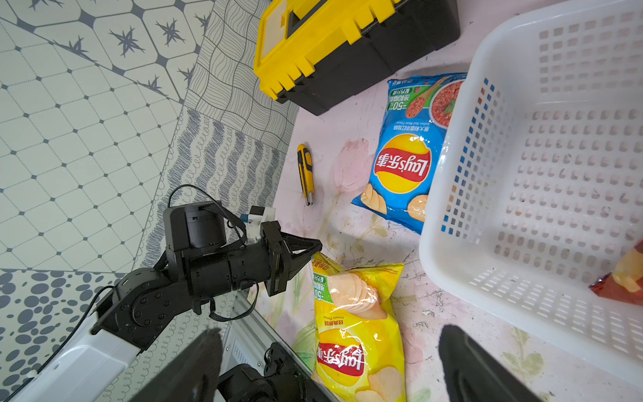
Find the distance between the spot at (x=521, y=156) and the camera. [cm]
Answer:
29.8 cm
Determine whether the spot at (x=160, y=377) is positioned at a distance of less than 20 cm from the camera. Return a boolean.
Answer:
true
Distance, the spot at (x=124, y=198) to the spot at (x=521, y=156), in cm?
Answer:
67.7 cm
